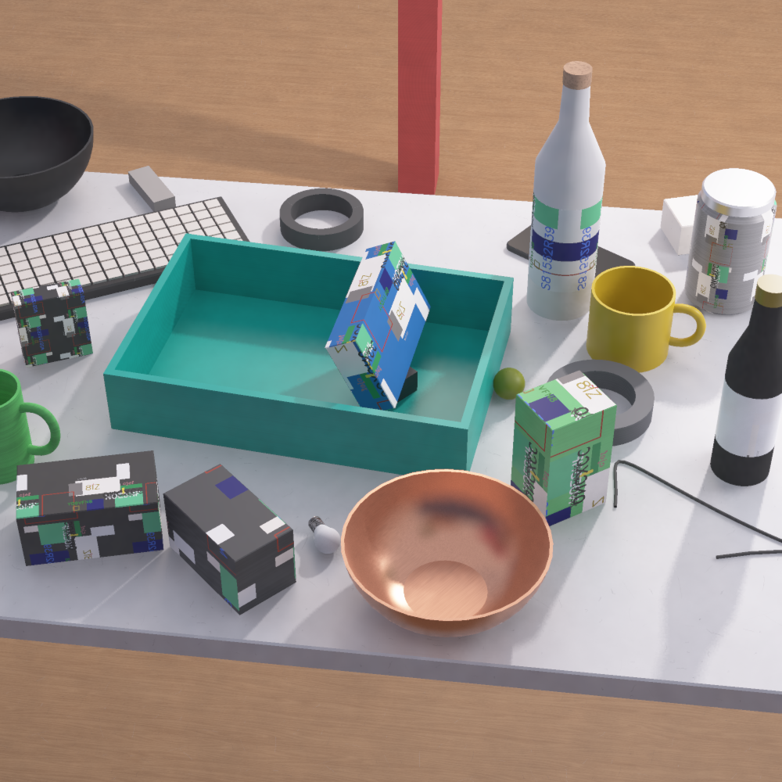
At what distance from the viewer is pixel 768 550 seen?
1.562 metres

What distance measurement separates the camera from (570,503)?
1582mm

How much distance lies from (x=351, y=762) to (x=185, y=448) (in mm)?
686

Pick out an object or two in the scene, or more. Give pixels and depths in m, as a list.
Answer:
- keyboard (111, 251): 1.925 m

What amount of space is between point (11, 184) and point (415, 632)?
0.822 meters

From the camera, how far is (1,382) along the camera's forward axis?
163.1 centimetres

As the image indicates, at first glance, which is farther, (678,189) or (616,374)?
(678,189)

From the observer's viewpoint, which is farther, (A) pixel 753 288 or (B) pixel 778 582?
(A) pixel 753 288

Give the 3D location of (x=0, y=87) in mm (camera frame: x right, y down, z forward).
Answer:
(-866, -673, 3582)

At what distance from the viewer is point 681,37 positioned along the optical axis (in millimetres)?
3753

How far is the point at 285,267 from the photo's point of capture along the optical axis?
1833 millimetres

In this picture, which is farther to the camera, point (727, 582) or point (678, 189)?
point (678, 189)

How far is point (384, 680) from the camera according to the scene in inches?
89.97

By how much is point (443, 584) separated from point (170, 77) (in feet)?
7.653

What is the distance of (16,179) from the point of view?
1.924 metres

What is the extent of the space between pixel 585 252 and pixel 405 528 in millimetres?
422

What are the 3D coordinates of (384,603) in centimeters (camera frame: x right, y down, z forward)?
(-0.6, 18.6, 141.6)

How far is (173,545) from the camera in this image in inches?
61.38
